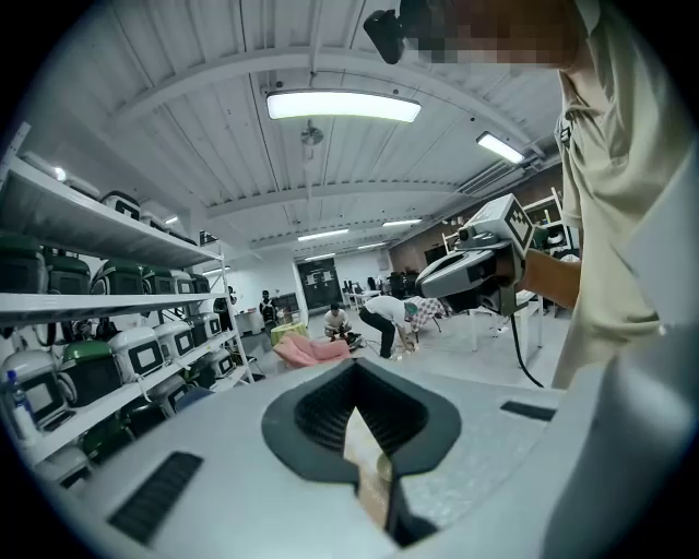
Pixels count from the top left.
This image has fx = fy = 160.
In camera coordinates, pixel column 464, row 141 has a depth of 1.76 m.
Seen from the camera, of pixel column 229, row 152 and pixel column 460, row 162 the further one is pixel column 460, row 162.
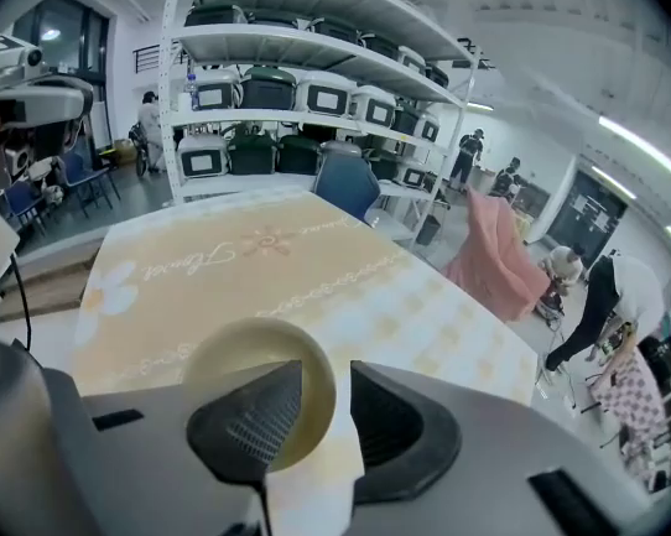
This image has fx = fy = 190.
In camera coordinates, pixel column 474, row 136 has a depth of 3.46 m.
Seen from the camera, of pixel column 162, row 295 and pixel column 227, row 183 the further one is pixel column 227, row 183.
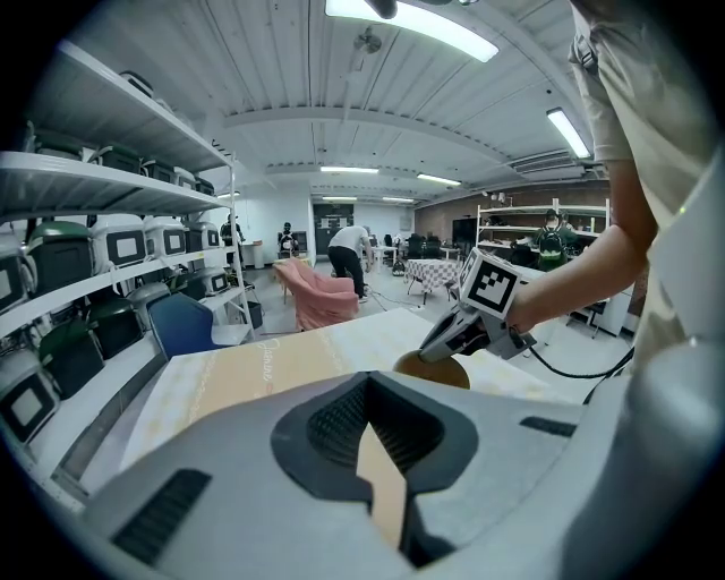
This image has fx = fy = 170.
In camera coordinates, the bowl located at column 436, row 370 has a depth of 0.26 m.
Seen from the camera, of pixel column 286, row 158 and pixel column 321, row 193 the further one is pixel column 321, row 193.
